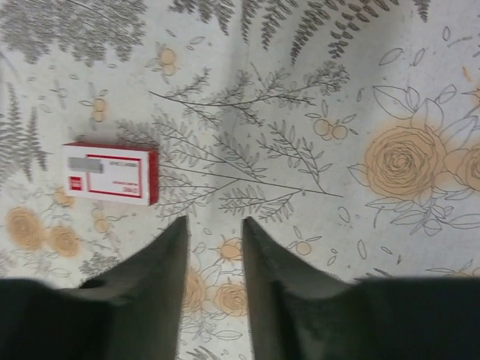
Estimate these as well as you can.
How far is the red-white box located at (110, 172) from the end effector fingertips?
~0.103 m.
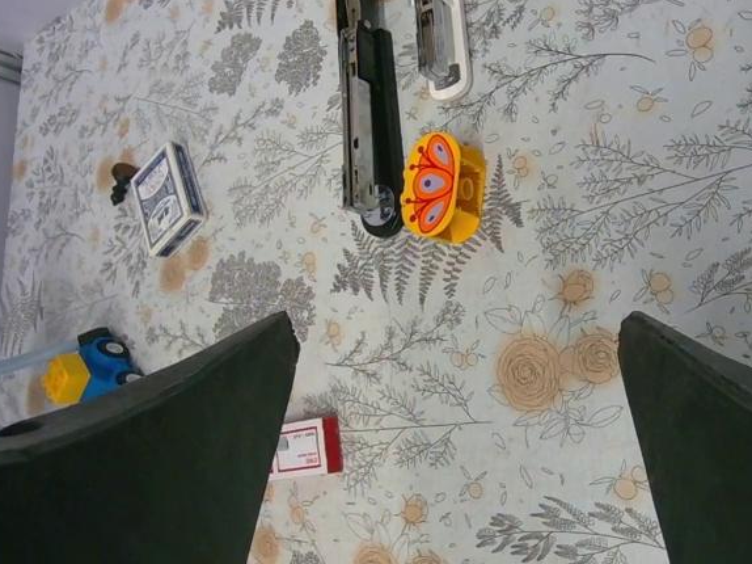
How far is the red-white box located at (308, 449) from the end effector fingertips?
~0.280 m.
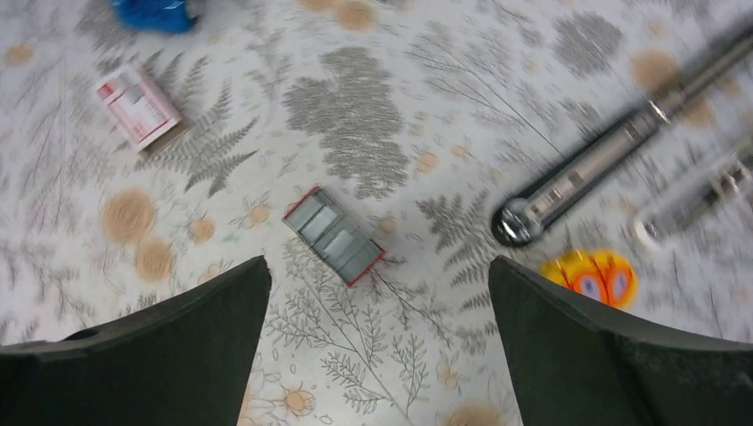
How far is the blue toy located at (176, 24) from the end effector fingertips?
~0.276 m.
